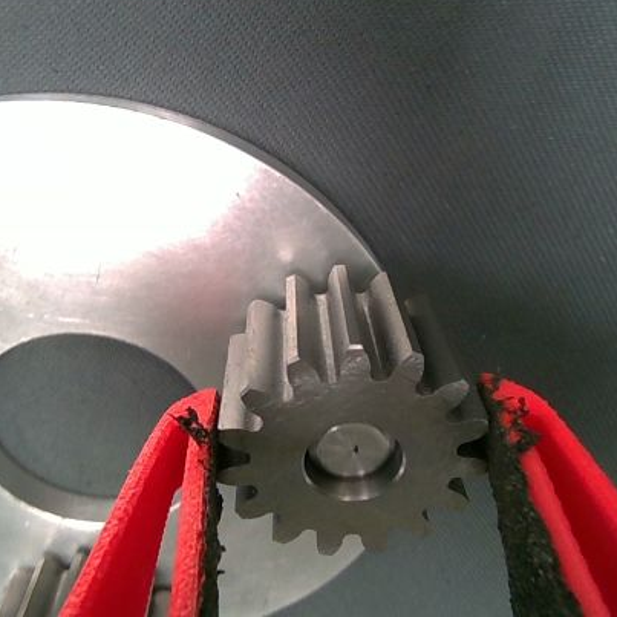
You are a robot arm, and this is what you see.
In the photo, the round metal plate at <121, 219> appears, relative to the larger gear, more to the left.
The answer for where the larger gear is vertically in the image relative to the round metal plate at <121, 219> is down.
